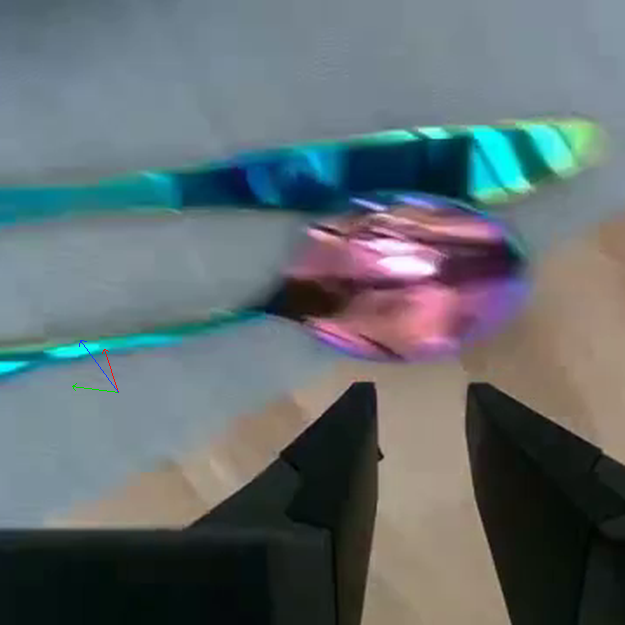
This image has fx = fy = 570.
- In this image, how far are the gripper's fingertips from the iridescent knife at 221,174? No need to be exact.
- 4 in
